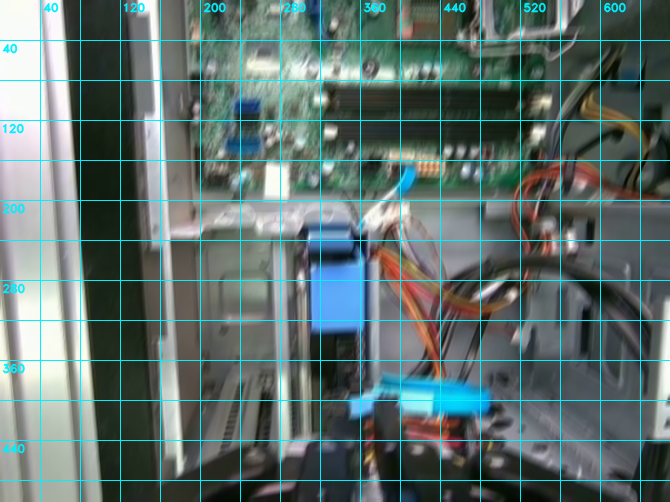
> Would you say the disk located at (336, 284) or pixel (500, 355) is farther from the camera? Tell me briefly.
My answer is pixel (500, 355).
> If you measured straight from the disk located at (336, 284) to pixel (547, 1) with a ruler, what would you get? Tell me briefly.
I get 27.3 cm.
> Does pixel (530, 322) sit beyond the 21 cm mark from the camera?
yes
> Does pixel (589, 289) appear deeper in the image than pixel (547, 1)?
no
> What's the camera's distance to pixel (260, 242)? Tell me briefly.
It's 32.0 cm away.
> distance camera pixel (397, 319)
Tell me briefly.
It's about 33.7 cm away.
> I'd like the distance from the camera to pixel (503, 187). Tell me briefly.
Close to 32.5 cm.
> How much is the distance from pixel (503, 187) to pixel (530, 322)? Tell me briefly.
Approximately 10.1 cm.
